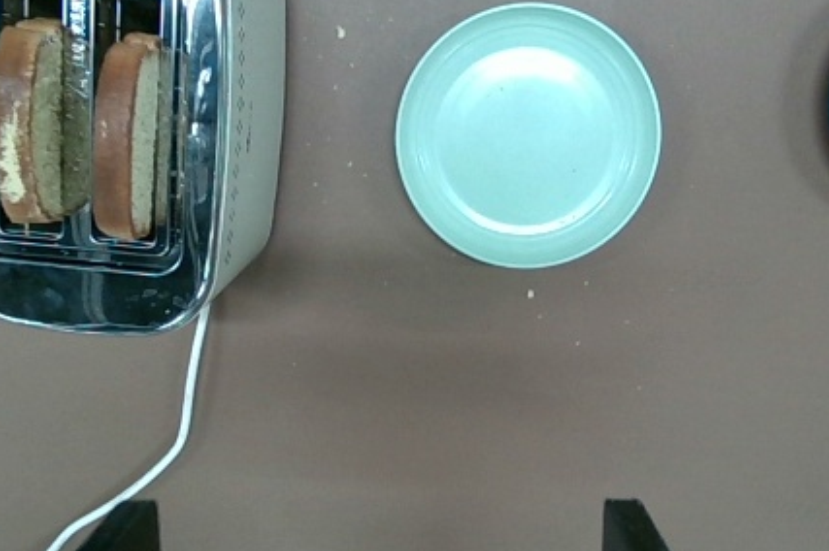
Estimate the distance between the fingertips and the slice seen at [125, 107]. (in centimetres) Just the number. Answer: 27.4
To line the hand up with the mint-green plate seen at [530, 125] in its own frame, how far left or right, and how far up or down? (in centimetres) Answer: right by 8.6, up by 10.7
